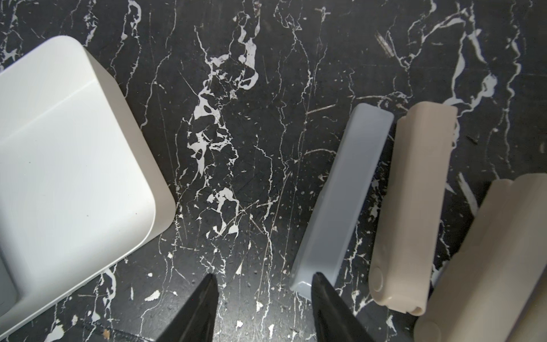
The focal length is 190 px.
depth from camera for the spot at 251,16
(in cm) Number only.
19.9
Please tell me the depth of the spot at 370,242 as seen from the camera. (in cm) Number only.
16.4
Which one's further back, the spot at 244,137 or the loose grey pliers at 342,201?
spot at 244,137
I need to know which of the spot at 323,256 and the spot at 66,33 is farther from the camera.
spot at 66,33
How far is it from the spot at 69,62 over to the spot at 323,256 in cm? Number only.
27.9
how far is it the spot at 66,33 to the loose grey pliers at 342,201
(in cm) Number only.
33.6
